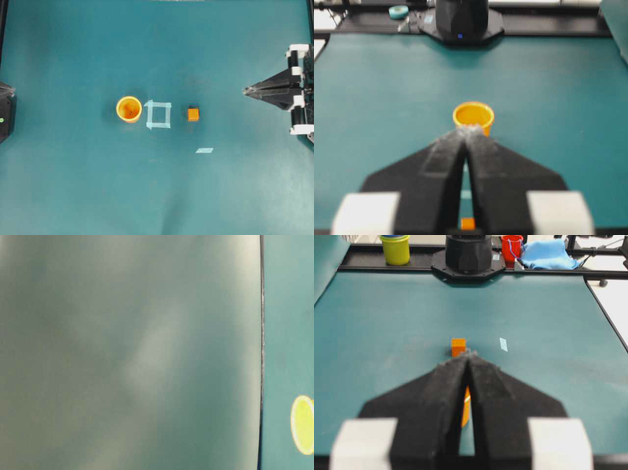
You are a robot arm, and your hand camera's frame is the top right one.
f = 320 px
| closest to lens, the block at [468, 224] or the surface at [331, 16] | The block at [468, 224]. |
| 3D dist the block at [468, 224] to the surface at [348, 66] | 16.5 inches. |
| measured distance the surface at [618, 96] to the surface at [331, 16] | 26.4 inches. |
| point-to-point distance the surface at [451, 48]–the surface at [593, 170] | 16.0 inches. |
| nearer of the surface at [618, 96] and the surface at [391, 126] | The surface at [391, 126]. |
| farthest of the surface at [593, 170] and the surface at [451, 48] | The surface at [451, 48]. |
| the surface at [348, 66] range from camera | 24.2 inches. |
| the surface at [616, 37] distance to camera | 28.7 inches. |
